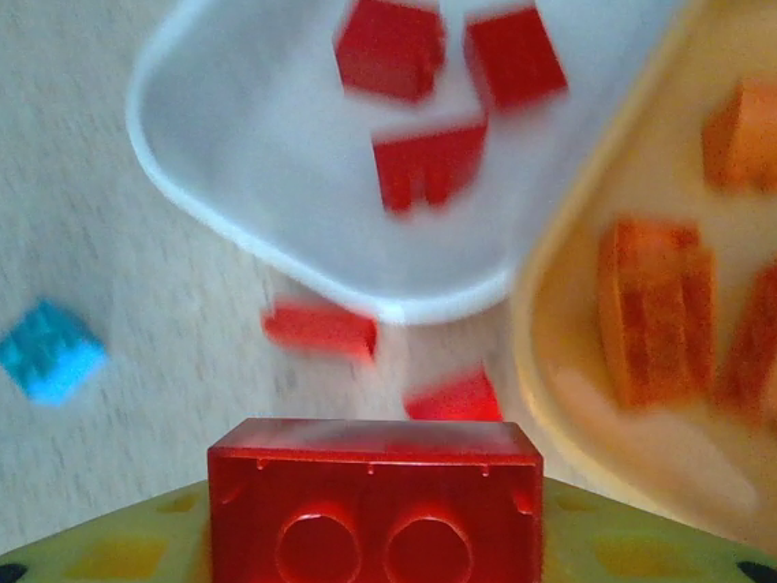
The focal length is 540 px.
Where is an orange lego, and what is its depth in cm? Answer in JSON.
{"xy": [656, 272], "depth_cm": 17.2}
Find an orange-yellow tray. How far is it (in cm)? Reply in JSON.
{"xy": [686, 463], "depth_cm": 20.1}
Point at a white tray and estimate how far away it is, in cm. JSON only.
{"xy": [246, 131], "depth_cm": 25.3}
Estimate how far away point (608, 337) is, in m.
0.20
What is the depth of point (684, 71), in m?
0.23
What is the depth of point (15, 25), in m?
0.29
